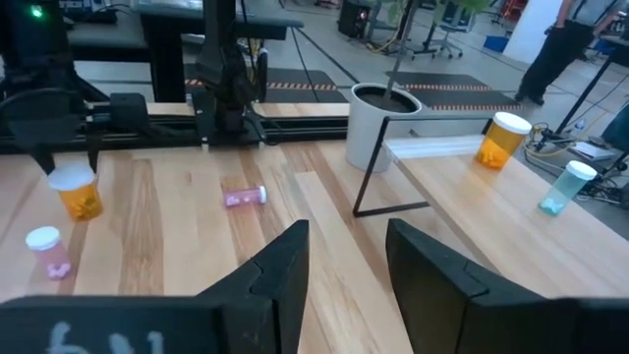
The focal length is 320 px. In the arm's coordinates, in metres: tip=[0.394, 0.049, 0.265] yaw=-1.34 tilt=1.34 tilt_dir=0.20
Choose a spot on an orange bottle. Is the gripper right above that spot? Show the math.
Orange bottle: pixel (76, 192)
Where the gripper would land: below the picture
Gap right in the picture ≈ -0.292 m
Gap up in the picture ≈ 0.232 m
Picture right, in the arm's axes = (cos(yaw), sin(yaw)) = (cos(-1.34), sin(-1.34)) = (0.229, -0.973)
Picture up, in the arm's axes = (-sin(yaw), cos(yaw)) = (0.973, 0.229)
Move = gap right × picture right + gap up × picture up = -0.292 × (0.229, -0.973) + 0.232 × (0.973, 0.229) = (0.159, 0.337) m
Goal = tip + move = (0.394, 0.049) + (0.159, 0.337) = (0.553, 0.386) m
Length of the move = √(0.159² + 0.337²) = 0.373 m
Lined up (within 0.02 m)? 0.373 ≥ 0.02, so no
